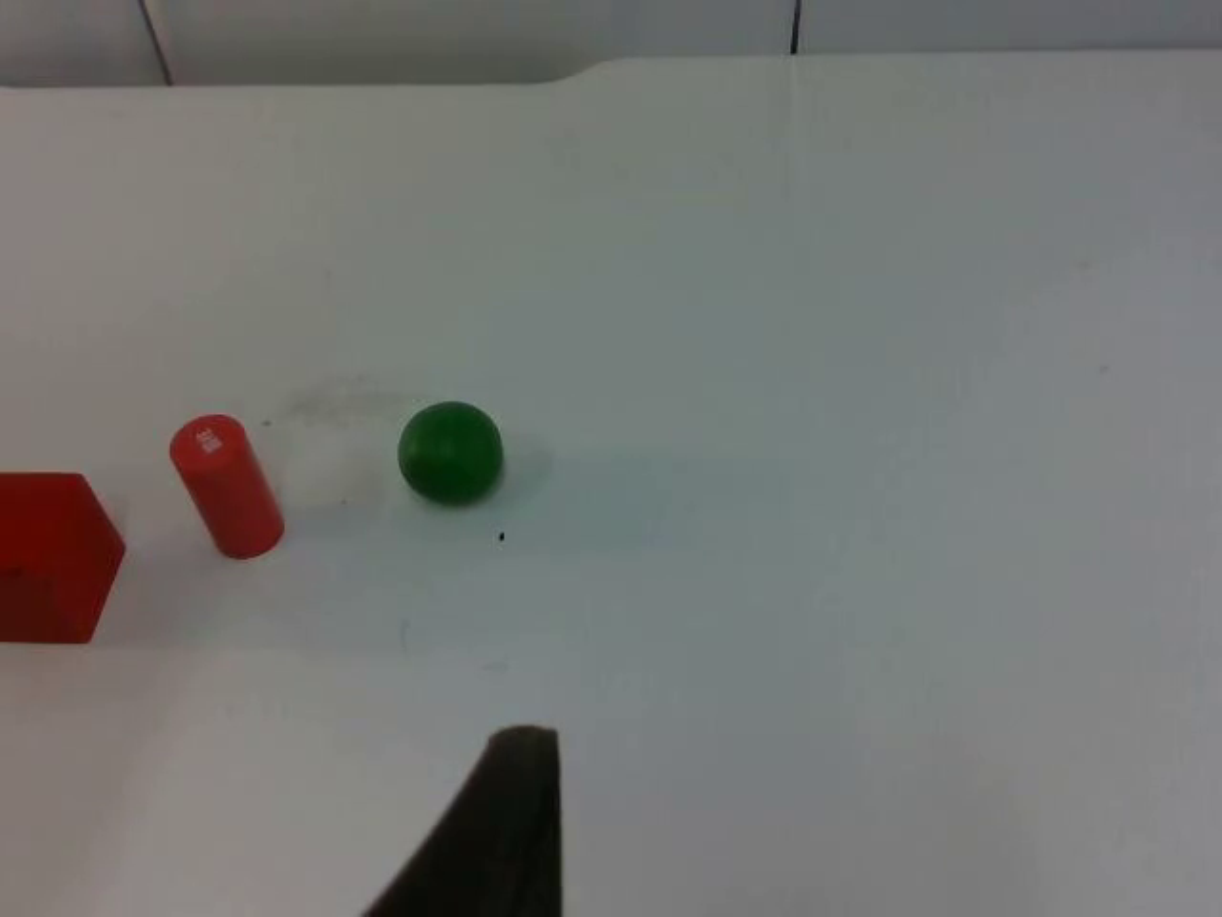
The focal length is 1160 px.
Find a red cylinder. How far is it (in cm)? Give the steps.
Position in the image: (226, 488)
Edge pixels: (195, 503), (263, 469)
Apparent span = sqrt((263 - 195)^2 + (503 - 469)^2) = 76 px
Real span ≈ 2.8 cm
Depth = focal length * real span / apparent span = 1160 * 2.8 / 76 = 42.7 cm
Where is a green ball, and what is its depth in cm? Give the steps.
Position in the image: (453, 453)
Edge pixels: (398, 453), (503, 453)
Apparent span = 503 - 398 = 105 px
Real span ≈ 4.3 cm
Depth = focal length * real span / apparent span = 1160 * 4.3 / 105 = 47.5 cm
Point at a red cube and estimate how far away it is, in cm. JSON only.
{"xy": [48, 554], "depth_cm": 42.8}
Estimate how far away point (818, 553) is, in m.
0.47
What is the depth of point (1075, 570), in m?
0.46
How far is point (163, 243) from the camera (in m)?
0.62
